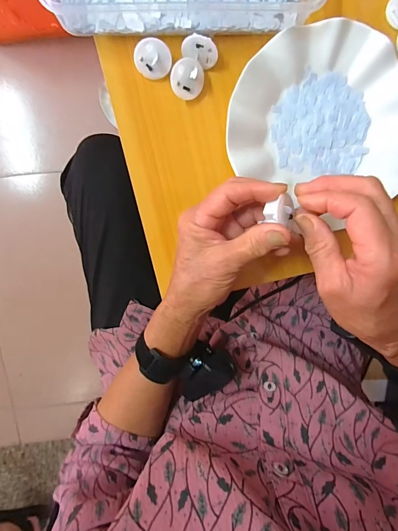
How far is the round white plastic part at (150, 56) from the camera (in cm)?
29.9
